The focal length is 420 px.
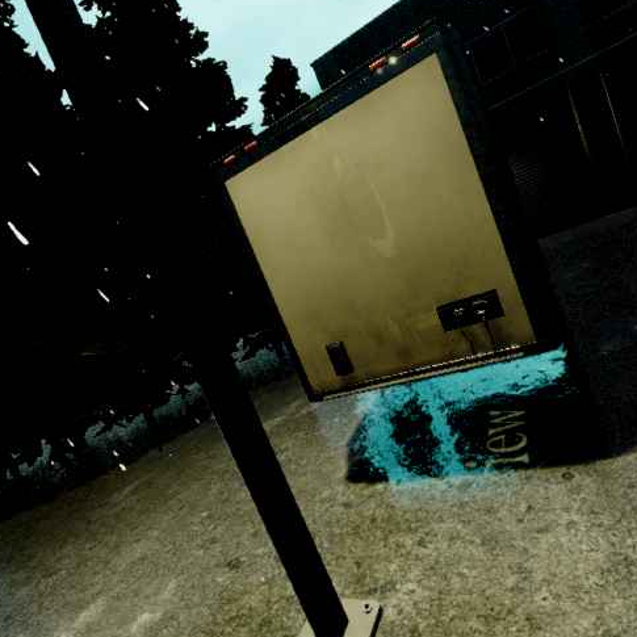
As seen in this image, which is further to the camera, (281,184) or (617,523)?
(281,184)

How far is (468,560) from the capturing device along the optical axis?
305cm

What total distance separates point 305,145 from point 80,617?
5085 mm

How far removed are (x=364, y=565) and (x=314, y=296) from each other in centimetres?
231

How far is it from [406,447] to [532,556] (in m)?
2.11

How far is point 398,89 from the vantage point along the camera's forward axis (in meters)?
3.18

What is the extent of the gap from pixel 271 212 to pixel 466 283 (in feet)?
6.04

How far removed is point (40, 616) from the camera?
4.47 metres

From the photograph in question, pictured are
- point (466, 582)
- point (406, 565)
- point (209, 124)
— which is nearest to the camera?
point (466, 582)

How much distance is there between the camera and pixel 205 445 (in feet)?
26.0

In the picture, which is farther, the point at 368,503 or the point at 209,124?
the point at 209,124

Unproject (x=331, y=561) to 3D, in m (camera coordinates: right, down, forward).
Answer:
(0.11, 2.06, 3.57)

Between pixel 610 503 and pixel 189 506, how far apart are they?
4.80 meters

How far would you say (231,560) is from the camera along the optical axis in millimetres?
4127

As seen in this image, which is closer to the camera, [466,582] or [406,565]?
[466,582]

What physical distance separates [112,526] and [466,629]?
17.6ft

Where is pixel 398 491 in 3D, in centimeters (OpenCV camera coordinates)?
(78, 170, 416)

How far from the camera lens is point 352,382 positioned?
13.3 ft

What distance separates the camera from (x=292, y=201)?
378cm

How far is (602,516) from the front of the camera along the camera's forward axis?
2.98 m

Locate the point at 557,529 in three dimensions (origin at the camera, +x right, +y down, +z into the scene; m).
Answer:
(1.68, 1.49, 3.01)

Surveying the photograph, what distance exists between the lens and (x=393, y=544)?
11.4ft

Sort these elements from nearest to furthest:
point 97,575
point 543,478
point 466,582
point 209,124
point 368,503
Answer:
point 466,582
point 543,478
point 368,503
point 97,575
point 209,124
